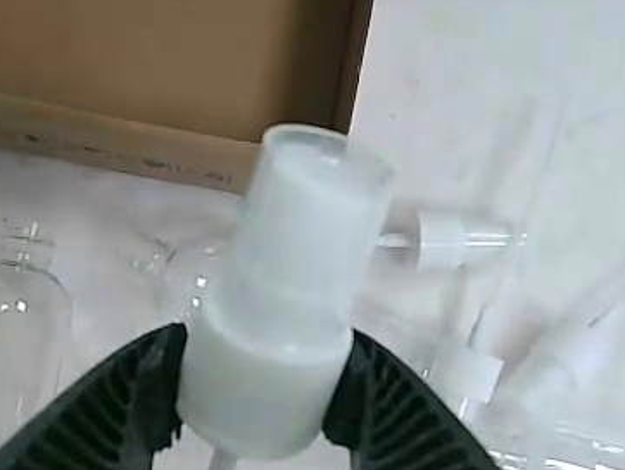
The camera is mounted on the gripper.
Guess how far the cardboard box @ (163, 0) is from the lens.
I'd estimate 0.320 meters.
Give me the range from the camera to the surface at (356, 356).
0.130 meters, roughly.
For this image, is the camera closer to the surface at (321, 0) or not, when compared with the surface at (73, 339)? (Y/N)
N
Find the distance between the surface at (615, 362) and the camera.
About 0.302 meters from the camera.
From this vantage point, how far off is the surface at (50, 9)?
Around 0.313 meters.
